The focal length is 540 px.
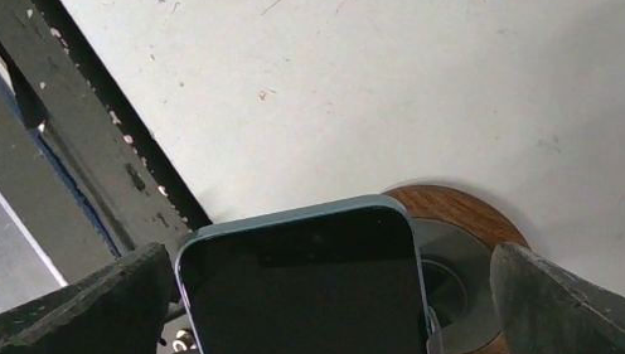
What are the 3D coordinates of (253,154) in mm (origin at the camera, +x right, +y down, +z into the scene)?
(-28, -11, 268)

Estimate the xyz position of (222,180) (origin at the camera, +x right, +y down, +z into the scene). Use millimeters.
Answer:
(-46, 2, 282)

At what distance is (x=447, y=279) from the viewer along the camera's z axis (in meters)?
0.234

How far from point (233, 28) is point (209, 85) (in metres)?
0.031

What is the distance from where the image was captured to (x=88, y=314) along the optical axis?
0.101 metres

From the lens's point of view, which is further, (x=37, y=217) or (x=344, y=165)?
(x=37, y=217)

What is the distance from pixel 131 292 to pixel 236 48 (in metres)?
0.154

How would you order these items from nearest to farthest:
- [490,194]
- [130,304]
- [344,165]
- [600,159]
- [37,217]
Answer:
[130,304] < [600,159] < [490,194] < [344,165] < [37,217]

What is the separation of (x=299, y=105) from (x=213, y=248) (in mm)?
109

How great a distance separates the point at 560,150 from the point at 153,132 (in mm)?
199

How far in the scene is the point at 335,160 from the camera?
0.250 m

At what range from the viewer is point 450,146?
225 mm

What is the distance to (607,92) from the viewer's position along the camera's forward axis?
7.61 inches

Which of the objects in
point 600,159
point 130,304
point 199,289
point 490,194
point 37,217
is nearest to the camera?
point 130,304

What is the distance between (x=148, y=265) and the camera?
132mm

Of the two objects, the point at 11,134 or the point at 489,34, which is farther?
the point at 11,134

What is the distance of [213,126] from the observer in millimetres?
272

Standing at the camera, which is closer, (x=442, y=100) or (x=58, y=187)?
(x=442, y=100)

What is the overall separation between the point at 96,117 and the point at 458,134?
7.67 inches

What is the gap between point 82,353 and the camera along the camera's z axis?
0.324ft

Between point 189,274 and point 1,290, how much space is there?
0.311m

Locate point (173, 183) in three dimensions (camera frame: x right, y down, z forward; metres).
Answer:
(-0.075, 0.003, 0.297)

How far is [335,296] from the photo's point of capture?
0.161 m
